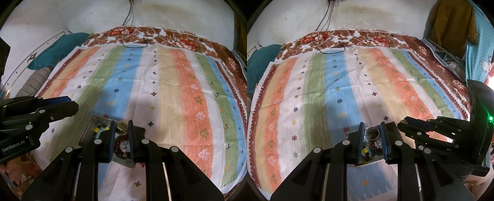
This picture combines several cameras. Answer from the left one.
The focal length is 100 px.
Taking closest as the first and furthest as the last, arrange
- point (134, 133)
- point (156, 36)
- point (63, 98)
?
point (134, 133) < point (63, 98) < point (156, 36)

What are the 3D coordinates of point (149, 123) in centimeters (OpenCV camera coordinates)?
(7.6, 6.6, 26.8)

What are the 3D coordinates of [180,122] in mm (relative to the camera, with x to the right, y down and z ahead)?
(175, 67, 250)

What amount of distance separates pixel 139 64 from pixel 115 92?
0.208 m

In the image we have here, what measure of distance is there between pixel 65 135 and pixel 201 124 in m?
0.459

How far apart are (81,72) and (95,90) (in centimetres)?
19.5

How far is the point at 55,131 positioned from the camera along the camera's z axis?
27.5cm

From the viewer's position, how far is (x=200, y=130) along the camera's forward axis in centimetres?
21.9

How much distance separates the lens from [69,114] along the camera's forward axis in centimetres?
10.1

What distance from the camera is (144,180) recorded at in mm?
168

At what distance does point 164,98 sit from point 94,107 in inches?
9.75

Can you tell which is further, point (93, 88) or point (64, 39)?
point (64, 39)

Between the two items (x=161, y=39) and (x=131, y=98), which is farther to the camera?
(x=161, y=39)

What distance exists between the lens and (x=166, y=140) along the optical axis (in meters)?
0.227

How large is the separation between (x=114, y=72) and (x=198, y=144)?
453 mm

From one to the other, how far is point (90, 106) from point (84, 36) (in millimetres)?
896

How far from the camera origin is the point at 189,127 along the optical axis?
0.234 metres

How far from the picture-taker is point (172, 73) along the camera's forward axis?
0.381 m

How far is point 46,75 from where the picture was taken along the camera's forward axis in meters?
0.520

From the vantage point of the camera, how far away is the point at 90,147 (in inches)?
2.77

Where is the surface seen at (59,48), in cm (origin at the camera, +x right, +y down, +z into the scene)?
(-59.1, -48.5, 62.6)

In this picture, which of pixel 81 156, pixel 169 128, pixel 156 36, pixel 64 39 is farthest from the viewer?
pixel 64 39

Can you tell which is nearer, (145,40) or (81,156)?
(81,156)
